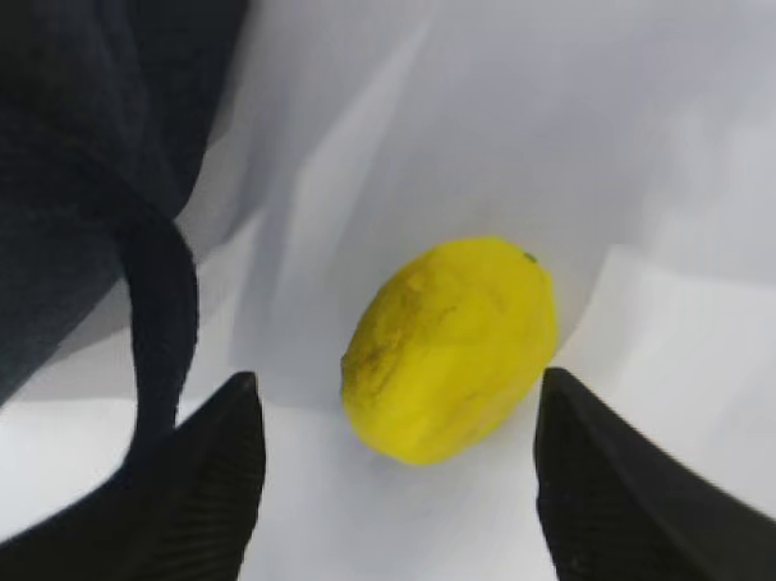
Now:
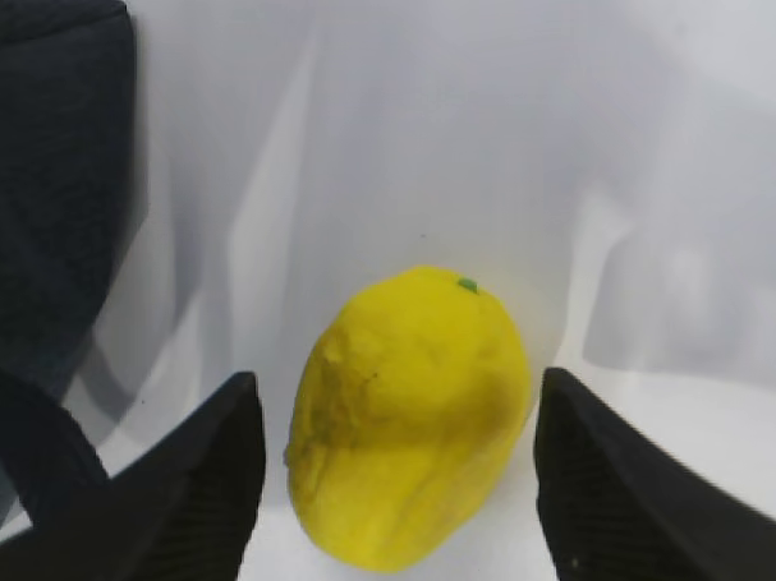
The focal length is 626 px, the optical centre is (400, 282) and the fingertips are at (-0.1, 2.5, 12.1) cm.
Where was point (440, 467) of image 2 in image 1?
[485, 390]
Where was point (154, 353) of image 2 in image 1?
[204, 252]
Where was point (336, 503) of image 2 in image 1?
[394, 401]
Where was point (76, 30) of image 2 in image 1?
out of view
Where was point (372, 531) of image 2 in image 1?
[419, 427]
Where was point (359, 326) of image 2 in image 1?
[445, 269]
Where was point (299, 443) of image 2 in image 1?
[366, 350]
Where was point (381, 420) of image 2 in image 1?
[450, 344]
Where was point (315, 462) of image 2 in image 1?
[382, 367]
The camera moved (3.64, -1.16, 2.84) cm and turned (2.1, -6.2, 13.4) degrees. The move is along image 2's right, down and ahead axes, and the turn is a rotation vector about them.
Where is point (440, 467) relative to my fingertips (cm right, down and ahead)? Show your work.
Match in image 1: (485, 390)
Lens distortion: small
Without the rotation = (485, 390) rotated by (-2.1, 6.2, -13.4) degrees = (582, 385)
Shift in x = 582 − 440 = 142 px
Pixels from centre = 582 − 400 = 182 px
Depth = (focal length × move right − pixels from centre × move ahead) / shift = (626 × 3.64 − 182 × 2.84) / 142 = (2278.64 − 516.88) / 142 = 1761.76 / 142 = 12.4 cm
Right of the camera = (x − centre x) × depth / focal length = (440 − 400) × 12.4 / 626 = 0.8 cm
Down from the camera = (y − centre y) × depth / focal length = (467 − 282) × 12.4 / 626 = 3.7 cm
From the fingertips = (right, down, depth) − fingertips = (0.8, 3.7, 12.4) − (-0.1, 2.5, 12.1) = (0.9, 1.2, 0.3) cm
Between the fingers? maybe
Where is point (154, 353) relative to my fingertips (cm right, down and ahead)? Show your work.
Match in image 1: (204, 252)
Lens distortion: small
Without the rotation = (204, 252) rotated by (-2.1, 6.2, -13.4) degrees = (277, 313)
Shift in x = 277 − 154 = 123 px
Pixels from centre = 277 − 400 = -123 px
Depth = (focal length × move right − pixels from centre × move ahead) / shift = (626 × 3.64 − (-123) × 2.84) / 123 = (2278.64 − (-349.32)) / 123 = 2627.96 / 123 = 21.4 cm
Right of the camera = (x − centre x) × depth / focal length = (154 − 400) × 21.4 / 626 = -8.4 cm
Down from the camera = (y − centre y) × depth / focal length = (353 − 282) × 21.4 / 626 = 2.4 cm
From the fingertips = (right, down, depth) − fingertips = (-8.4, 2.4, 21.4) − (-0.1, 2.5, 12.1) = (-8.3, -0.1, 9.3) cm
Between the fingers? no
